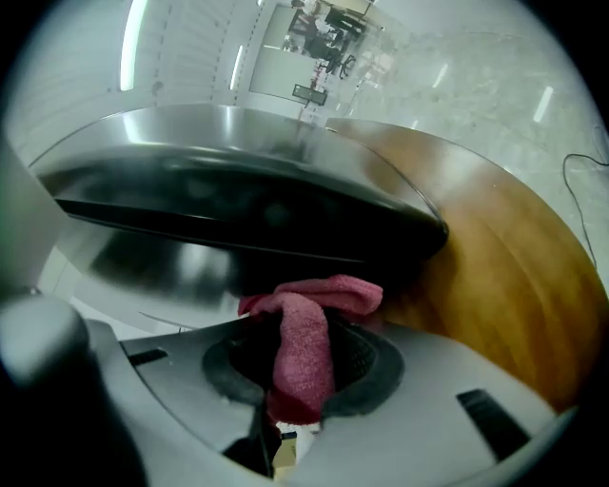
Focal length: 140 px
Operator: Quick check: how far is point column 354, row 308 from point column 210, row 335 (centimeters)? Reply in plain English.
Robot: Measured in 3D, the distance from point column 354, row 308 to point column 210, row 335 is 9.6 centimeters.
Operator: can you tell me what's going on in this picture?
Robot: a gripper is holding a pink cloth in front of a shiny silver and black object on a wooden surface, with a bright room in the background.
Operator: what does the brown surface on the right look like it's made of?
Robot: wood, or something wood-look
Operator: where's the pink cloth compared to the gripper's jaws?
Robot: it's between the gripper's jaws.
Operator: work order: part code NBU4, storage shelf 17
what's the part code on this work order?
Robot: NBU4
